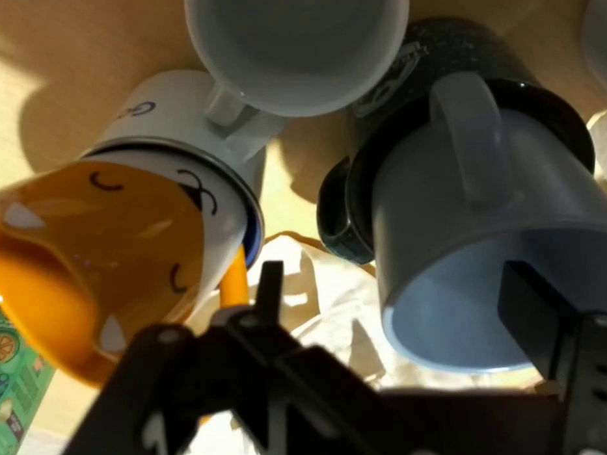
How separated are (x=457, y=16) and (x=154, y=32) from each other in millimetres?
158

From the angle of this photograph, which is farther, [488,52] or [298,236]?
[298,236]

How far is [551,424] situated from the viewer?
8.6cm

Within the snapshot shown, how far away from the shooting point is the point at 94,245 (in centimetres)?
15.3

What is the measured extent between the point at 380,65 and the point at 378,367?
19.7 cm

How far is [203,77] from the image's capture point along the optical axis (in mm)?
254

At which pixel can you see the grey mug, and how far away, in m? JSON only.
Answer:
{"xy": [436, 195], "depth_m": 0.158}

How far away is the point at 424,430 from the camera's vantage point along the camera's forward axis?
3.39 inches

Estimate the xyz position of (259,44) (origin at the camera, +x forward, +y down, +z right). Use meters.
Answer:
(0.204, -0.078, -0.019)

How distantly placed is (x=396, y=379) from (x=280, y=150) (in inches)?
6.40

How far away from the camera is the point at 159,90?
0.790ft

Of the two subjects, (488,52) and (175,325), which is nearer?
(175,325)

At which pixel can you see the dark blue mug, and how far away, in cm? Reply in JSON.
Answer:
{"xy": [455, 49], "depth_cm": 20.4}

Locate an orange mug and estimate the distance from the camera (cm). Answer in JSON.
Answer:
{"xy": [143, 235], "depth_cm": 16.7}

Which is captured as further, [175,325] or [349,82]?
[349,82]

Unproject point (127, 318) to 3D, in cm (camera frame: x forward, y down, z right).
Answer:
(15.7, 3.0, -5.8)

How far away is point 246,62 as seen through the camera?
193 mm

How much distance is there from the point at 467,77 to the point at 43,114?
0.247m

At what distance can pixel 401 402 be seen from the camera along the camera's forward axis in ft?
0.307

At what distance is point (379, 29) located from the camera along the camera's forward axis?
0.607 feet
